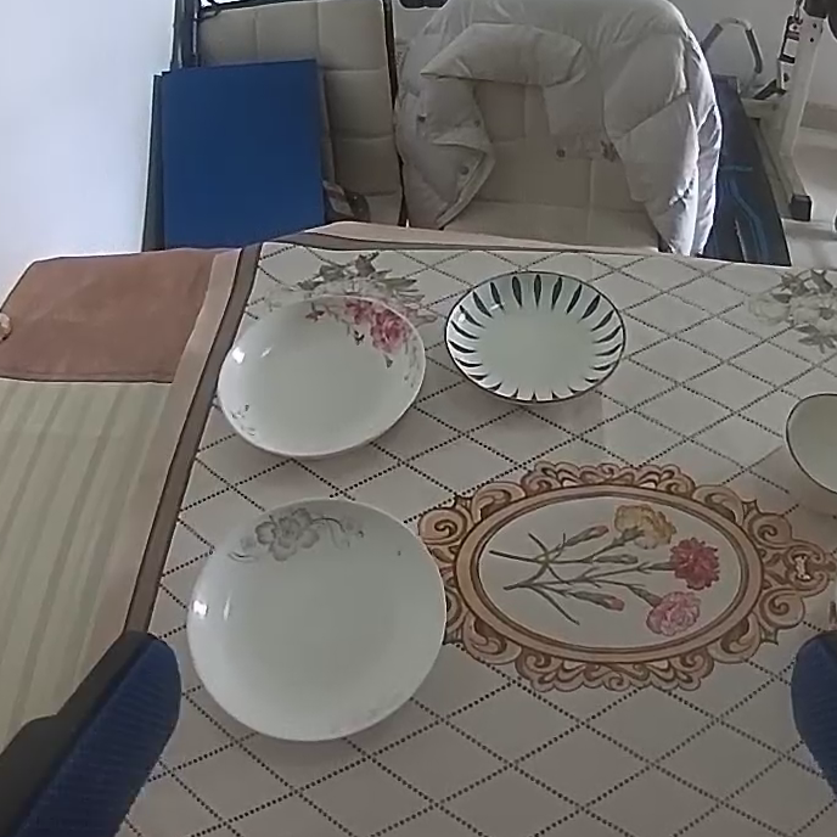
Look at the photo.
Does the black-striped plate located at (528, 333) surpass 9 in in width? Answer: No
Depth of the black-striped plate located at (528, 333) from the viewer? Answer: 784 mm or so.
